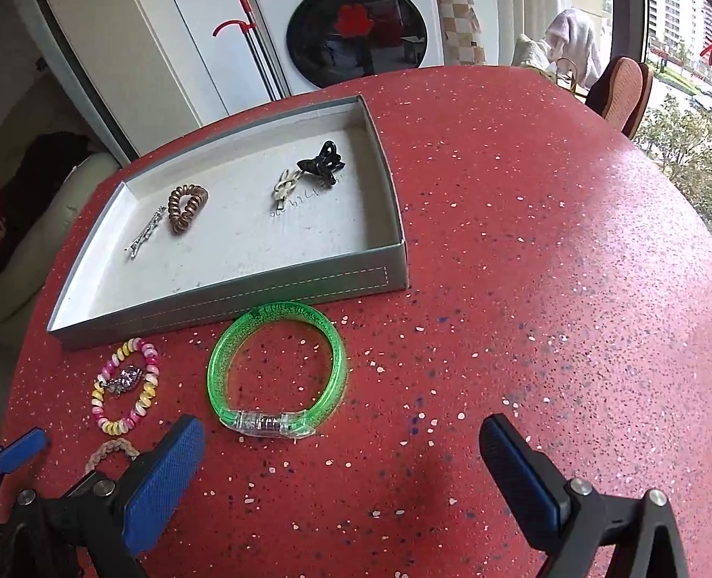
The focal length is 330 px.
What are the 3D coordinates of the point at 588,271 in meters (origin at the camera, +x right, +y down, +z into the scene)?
(0.144, -0.015, 0.163)

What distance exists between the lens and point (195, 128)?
855mm

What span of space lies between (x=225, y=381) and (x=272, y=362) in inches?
1.15

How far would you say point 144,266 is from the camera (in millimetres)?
239

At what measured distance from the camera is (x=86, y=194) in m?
0.697

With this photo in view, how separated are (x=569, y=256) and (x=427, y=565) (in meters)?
0.187

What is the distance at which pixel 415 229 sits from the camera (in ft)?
0.672

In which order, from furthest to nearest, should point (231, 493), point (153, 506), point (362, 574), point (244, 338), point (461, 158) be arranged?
point (461, 158)
point (244, 338)
point (231, 493)
point (362, 574)
point (153, 506)

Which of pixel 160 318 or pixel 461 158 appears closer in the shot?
pixel 160 318

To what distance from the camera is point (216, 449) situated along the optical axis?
0.143 meters

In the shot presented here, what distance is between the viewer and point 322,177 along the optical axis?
24.7cm

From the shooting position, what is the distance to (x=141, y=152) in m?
0.859

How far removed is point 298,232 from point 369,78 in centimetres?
32.6

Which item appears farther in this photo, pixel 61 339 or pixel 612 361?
pixel 61 339

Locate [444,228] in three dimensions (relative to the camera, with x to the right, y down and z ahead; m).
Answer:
(0.056, -0.039, 0.201)

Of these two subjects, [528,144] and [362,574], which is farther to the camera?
[528,144]

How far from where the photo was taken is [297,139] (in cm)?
30.2

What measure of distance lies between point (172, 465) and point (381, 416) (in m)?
0.095

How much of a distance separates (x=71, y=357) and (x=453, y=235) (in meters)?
0.331

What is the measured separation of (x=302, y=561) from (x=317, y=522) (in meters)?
0.022

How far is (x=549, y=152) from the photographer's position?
236mm

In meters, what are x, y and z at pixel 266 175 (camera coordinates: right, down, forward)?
(-0.078, -0.104, 0.272)

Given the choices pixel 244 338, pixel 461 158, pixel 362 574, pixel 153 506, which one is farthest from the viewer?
pixel 461 158
